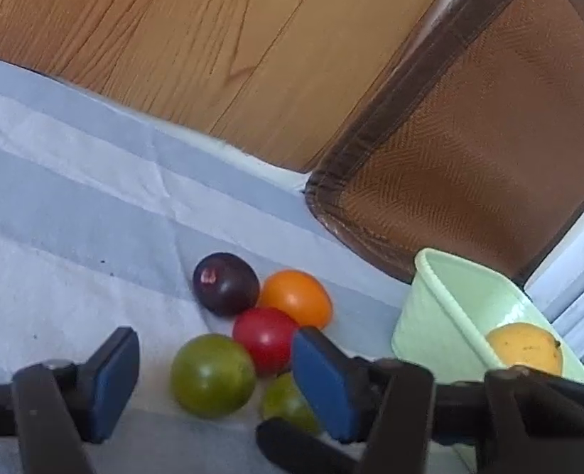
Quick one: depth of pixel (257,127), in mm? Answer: 397 millimeters
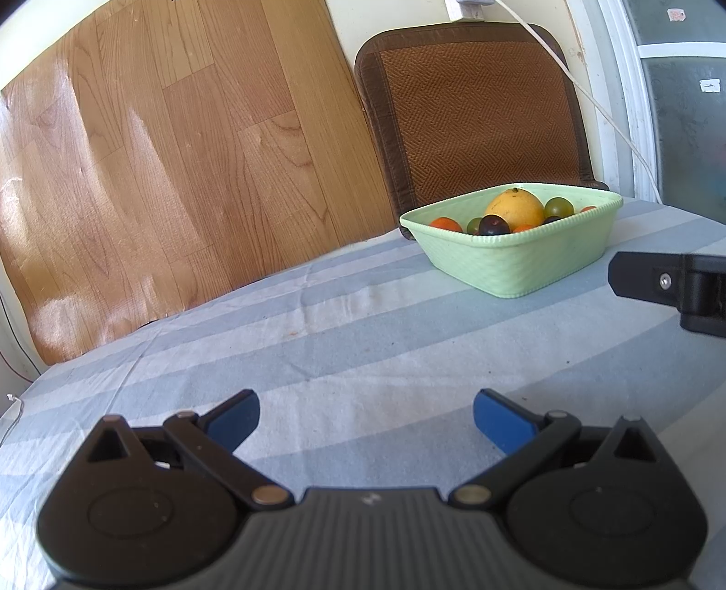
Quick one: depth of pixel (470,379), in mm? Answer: 176 millimeters
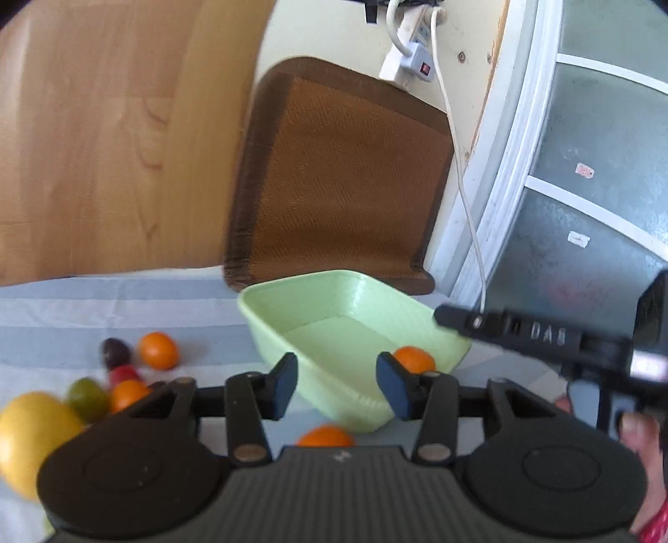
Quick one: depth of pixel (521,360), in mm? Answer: 376 millimeters
